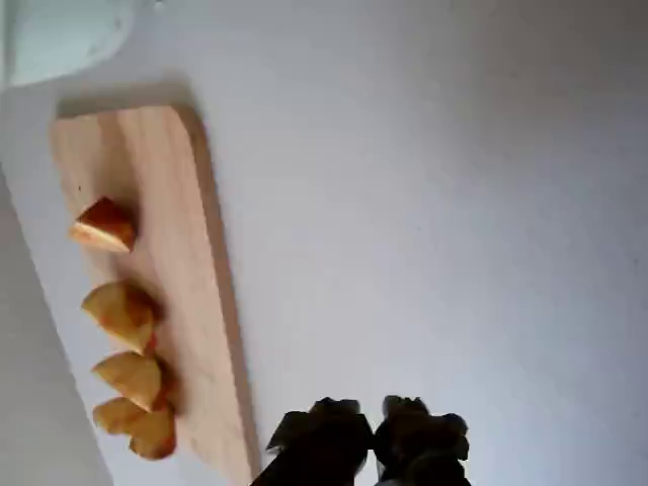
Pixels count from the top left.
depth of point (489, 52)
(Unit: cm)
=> 9.5
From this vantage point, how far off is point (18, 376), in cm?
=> 42.9
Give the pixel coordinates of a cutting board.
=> (173, 203)
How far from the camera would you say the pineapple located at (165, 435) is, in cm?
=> No pineapple in view
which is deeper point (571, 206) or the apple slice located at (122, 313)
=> apple slice located at (122, 313)
